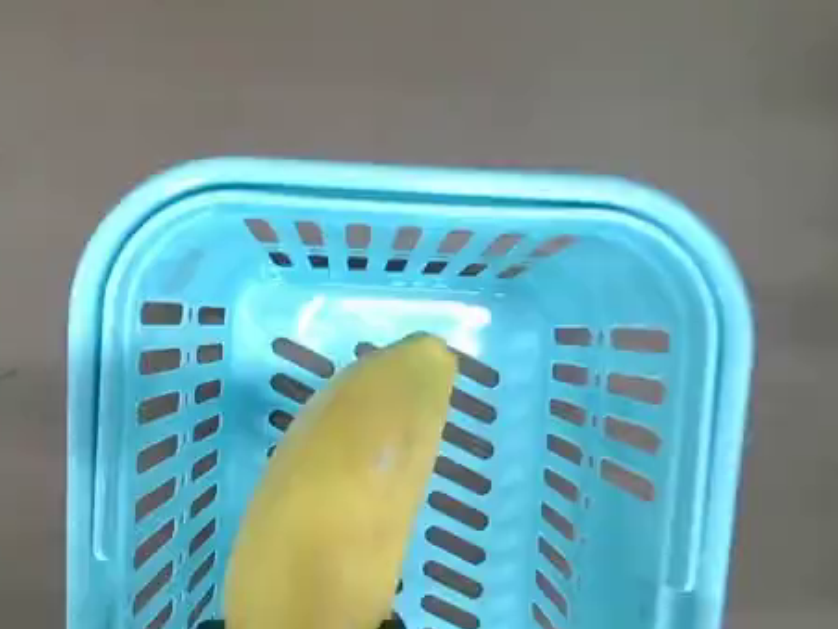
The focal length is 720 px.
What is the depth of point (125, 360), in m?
0.219
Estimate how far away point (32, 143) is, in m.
0.347
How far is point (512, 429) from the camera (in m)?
0.353
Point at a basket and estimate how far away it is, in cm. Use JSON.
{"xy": [562, 577], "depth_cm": 31.3}
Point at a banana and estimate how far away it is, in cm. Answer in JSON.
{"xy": [316, 559], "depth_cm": 13.7}
